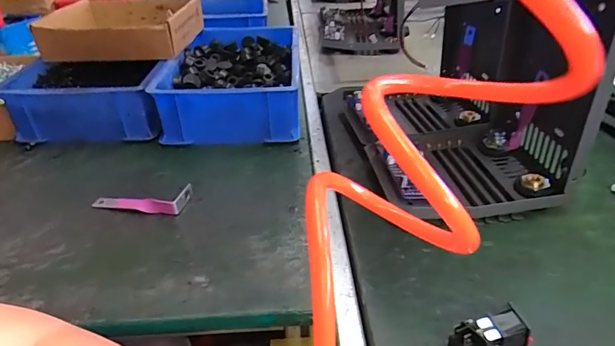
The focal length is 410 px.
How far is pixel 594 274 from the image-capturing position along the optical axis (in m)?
0.366

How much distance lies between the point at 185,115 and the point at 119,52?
0.567 ft

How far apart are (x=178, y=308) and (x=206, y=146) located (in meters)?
0.266

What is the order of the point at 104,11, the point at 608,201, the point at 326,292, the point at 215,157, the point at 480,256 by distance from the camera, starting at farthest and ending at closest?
the point at 104,11, the point at 215,157, the point at 608,201, the point at 480,256, the point at 326,292

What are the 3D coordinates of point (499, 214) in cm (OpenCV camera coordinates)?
(19.5, 4.2, 41.4)

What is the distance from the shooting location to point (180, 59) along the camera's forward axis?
635 mm

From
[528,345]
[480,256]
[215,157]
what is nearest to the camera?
[528,345]

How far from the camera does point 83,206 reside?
46.3cm

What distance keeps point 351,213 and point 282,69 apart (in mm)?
314

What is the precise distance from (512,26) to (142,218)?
0.467 metres

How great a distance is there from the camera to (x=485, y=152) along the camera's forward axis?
505mm

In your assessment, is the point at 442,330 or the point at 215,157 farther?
the point at 215,157

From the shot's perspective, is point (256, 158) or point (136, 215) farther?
point (256, 158)

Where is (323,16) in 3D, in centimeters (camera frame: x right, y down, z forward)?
(4.1, -40.4, 105.7)

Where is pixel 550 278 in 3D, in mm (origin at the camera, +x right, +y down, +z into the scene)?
(215, 94, 361)

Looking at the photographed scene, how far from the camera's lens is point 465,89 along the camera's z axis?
0.184 meters

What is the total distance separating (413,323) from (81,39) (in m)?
0.588

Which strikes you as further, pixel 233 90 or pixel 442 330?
pixel 233 90

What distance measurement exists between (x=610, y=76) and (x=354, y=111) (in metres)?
0.312

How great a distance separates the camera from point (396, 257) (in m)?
0.382

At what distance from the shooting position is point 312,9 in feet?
4.061

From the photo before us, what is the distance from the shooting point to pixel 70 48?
1.996 ft

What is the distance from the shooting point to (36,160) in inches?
21.37
